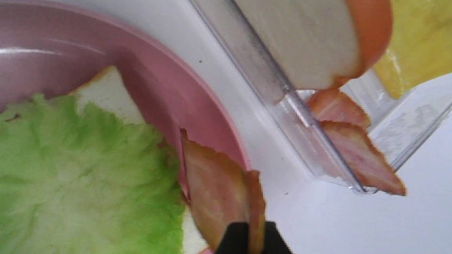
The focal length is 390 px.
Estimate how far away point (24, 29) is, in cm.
18.6
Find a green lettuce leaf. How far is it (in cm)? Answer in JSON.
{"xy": [92, 206], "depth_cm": 18.7}
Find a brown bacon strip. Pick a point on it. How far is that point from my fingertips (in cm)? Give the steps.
Where the fingertips would meet: at (249, 249), depth ≈ 12.1 cm
Brown bacon strip: at (370, 165), depth ≈ 19.0 cm
Ahead = object depth − fingertip depth = 19.0 − 12.1 = 6.9 cm
Right of the fingertips ≈ 5.9 cm
Down from the fingertips ≈ -2.3 cm
Total distance = √(ahead² + right² + down²) = √(6.9² + 5.9² + (-2.3)²) = 9.4 cm
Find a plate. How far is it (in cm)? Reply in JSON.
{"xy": [56, 45], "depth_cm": 19.6}
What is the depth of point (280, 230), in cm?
25.8
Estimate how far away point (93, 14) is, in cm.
18.7
